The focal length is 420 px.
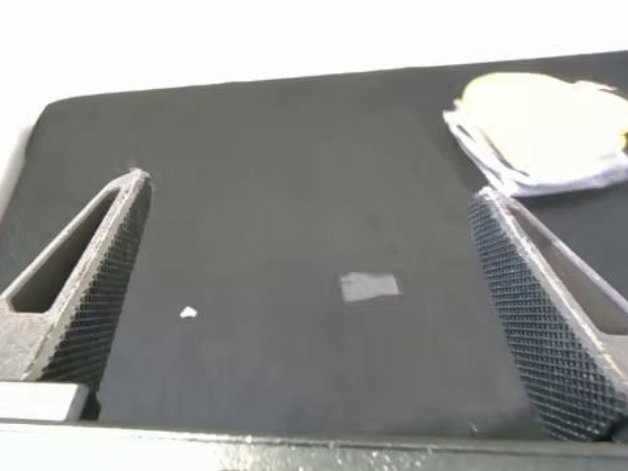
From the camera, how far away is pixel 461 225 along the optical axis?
529mm

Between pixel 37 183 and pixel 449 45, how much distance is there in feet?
2.349

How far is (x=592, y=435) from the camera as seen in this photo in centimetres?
8.1

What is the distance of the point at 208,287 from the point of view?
455 mm

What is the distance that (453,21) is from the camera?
74.7cm

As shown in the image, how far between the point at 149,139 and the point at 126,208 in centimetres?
59.0

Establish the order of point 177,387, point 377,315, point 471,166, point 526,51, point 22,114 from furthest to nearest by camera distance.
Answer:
point 526,51 > point 22,114 > point 471,166 > point 377,315 > point 177,387

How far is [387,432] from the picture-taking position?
0.363m

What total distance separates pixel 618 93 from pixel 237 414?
2.599 feet

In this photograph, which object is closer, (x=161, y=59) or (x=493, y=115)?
(x=493, y=115)

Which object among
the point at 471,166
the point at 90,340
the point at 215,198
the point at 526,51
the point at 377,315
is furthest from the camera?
the point at 526,51

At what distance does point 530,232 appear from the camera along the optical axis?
10.9 cm

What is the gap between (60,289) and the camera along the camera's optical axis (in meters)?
0.083

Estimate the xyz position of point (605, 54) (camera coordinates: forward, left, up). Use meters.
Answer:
(0.847, -0.544, 0.341)

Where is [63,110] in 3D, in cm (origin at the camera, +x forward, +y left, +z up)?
(68.6, 43.3, 21.6)

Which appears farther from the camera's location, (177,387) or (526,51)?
(526,51)

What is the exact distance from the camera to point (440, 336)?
0.426m

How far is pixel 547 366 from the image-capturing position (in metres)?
0.094

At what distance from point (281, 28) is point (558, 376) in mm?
729

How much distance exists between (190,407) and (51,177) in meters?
0.409

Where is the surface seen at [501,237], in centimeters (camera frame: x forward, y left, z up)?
(11.2, -4.7, -0.1)

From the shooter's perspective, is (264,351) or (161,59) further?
(161,59)

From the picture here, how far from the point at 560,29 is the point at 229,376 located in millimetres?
823
